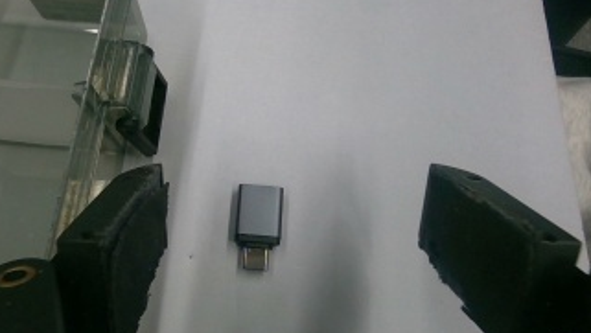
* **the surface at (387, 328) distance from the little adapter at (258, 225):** 52 millimeters.
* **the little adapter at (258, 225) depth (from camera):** 123 millimeters.
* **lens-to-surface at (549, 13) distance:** 389 millimeters.
